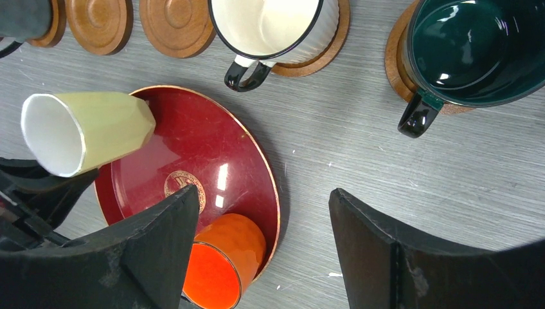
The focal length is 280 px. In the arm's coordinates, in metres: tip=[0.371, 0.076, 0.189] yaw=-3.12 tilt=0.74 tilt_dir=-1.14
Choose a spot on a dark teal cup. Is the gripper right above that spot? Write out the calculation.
Dark teal cup: pixel (472, 48)
Where the gripper would land: (319, 143)
Error right in the image: about 0.131 m
Error up in the image: about 0.090 m
Image right, in the arm's axes = (cos(yaw), sin(yaw)) = (cos(-3.12), sin(-3.12)) = (-1.000, -0.022)
Image up, in the arm's axes = (-sin(yaw), cos(yaw)) = (0.022, -1.000)
Move = error right * image right + error up * image up = 0.131 * (-1.000, -0.022) + 0.090 * (0.022, -1.000) = (-0.129, -0.093) m
Target = tip + move = (0.371, 0.076) + (-0.129, -0.093) = (0.242, -0.017) m
Distance to move = sqrt((-0.129)^2 + (-0.093)^2) = 0.159 m
Lined up (within 0.02 m)? 0.159 >= 0.02, so no
